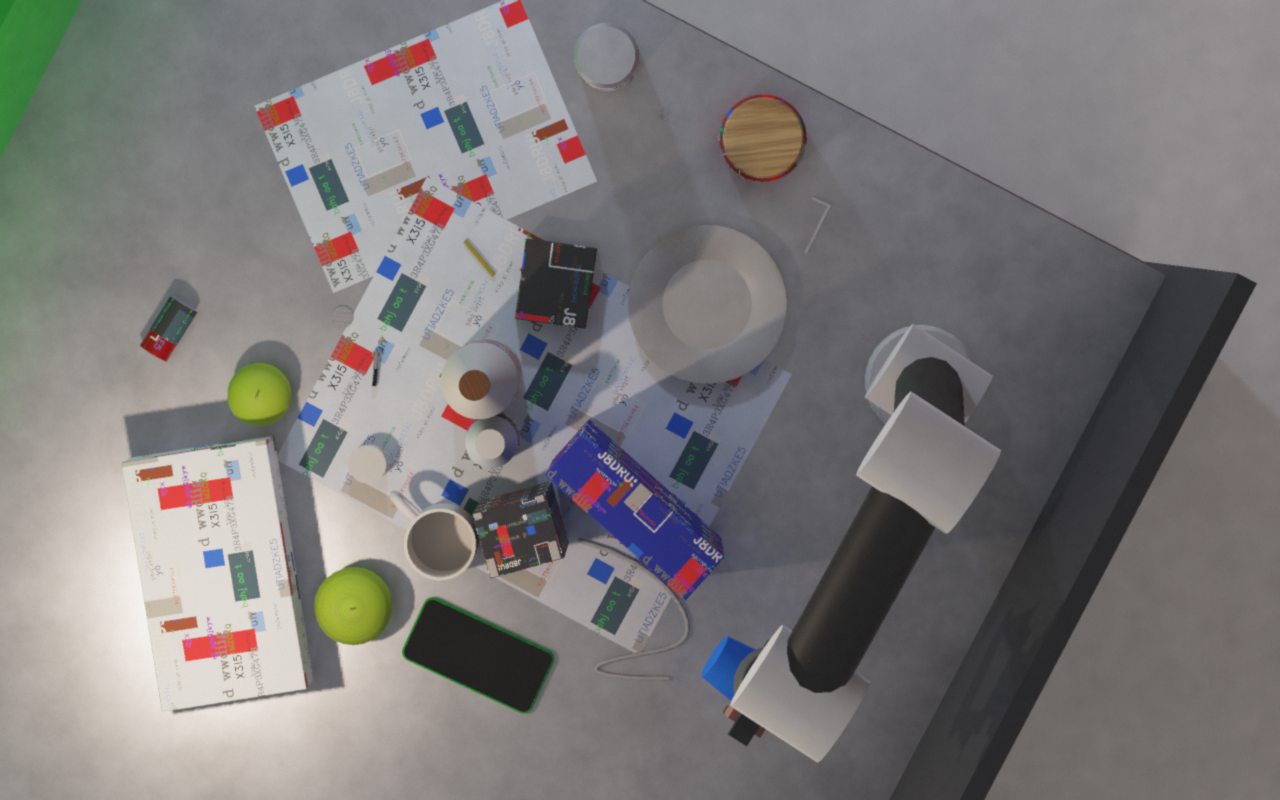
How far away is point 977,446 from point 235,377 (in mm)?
1010

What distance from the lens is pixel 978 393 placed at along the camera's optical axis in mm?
4779

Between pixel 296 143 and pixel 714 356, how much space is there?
1.594 feet

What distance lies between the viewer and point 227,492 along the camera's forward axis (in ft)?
16.038

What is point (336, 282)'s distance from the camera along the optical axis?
4.978 metres

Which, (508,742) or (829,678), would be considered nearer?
(829,678)

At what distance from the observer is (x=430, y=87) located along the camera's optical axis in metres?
4.969

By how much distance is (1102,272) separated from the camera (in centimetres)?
497.2

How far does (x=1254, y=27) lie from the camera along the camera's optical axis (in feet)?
18.367

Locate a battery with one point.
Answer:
[168, 328]

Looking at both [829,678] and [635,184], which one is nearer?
[829,678]

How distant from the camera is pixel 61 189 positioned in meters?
4.977

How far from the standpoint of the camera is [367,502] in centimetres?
498.7

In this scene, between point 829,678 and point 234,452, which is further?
point 234,452

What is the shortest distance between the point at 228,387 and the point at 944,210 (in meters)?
0.762

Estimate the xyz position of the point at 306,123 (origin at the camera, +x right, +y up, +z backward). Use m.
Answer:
(-0.345, 0.286, -4.972)

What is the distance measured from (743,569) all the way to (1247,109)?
3.287ft

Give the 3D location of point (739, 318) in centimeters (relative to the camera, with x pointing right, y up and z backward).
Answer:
(10.3, 8.4, -497.3)
